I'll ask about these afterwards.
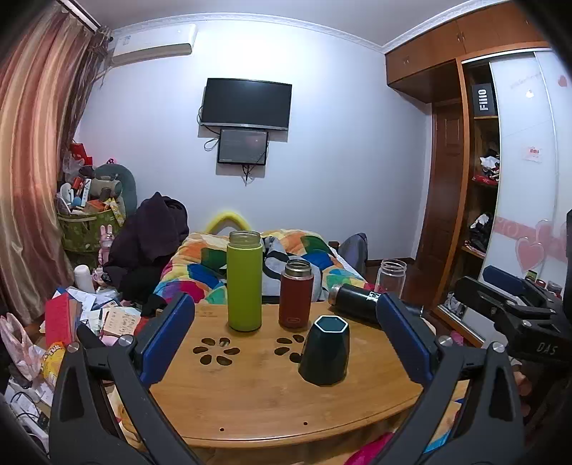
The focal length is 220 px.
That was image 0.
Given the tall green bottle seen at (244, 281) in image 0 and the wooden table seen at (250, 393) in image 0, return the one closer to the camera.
the wooden table
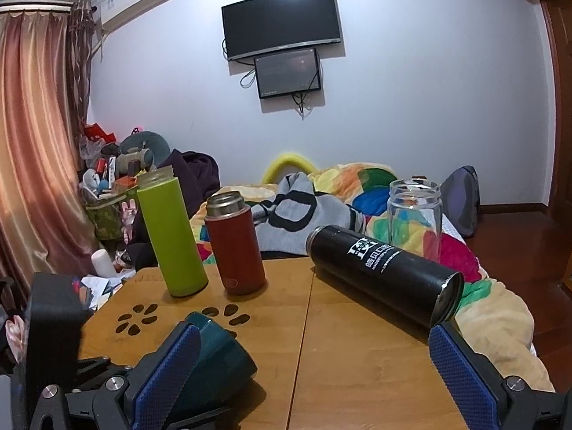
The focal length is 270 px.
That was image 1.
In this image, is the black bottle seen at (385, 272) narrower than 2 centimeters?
no
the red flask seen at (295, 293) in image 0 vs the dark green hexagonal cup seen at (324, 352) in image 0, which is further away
the red flask
